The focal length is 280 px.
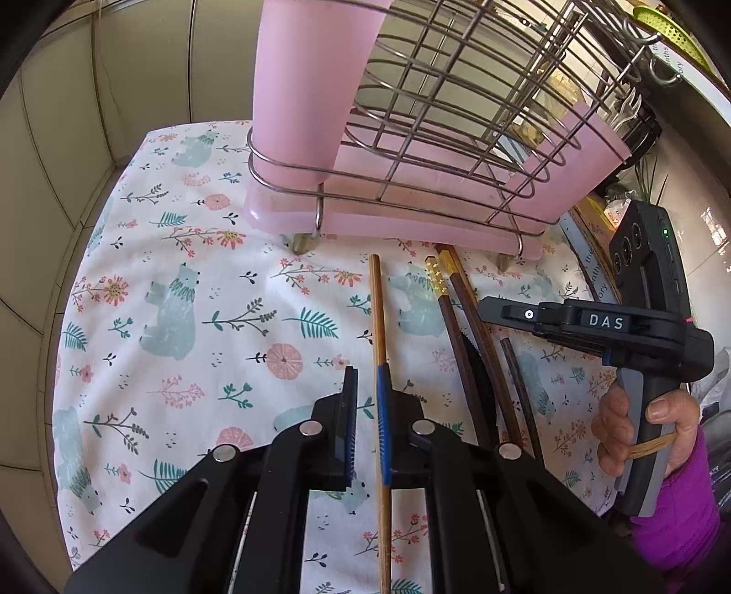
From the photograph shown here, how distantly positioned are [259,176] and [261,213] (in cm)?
2.5

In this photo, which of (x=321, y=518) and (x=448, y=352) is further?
(x=448, y=352)

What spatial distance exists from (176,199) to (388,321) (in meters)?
0.19

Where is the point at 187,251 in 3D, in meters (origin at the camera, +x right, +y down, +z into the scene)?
(-0.122, -0.034, 0.162)

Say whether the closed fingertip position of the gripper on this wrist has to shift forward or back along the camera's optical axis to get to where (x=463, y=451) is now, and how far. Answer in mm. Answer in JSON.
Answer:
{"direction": "back", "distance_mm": 63}

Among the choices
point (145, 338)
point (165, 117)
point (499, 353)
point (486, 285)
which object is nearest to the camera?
point (145, 338)

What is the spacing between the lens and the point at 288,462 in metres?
0.06

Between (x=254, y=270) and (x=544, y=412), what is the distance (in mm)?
244

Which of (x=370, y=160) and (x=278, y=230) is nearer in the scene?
(x=278, y=230)

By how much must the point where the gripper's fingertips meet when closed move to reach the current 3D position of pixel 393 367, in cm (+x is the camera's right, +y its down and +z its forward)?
(1.7, 0.5, 3.8)

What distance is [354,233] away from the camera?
0.18 meters

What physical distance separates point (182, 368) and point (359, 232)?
138 mm

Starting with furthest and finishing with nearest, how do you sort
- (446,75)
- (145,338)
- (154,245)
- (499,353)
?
(499,353), (154,245), (145,338), (446,75)

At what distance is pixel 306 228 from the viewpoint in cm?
16.8

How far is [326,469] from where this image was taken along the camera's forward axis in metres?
0.07

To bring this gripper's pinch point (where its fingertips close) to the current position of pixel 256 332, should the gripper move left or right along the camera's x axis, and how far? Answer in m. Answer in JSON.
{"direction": "left", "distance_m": 0.064}

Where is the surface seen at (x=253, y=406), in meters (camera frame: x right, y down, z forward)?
(-0.060, 0.056, 0.135)

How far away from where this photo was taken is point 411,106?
84.5 cm

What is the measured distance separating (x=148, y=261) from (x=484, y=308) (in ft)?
0.77

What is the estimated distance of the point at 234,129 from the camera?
22.7cm

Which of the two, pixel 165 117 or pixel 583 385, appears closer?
pixel 583 385

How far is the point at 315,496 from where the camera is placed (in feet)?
0.40

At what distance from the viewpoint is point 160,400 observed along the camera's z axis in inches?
4.59

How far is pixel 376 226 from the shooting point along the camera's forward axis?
182 millimetres

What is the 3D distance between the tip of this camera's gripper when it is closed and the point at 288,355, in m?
0.05

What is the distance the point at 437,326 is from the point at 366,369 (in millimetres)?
62

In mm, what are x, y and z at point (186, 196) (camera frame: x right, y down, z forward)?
(-142, -83, 178)
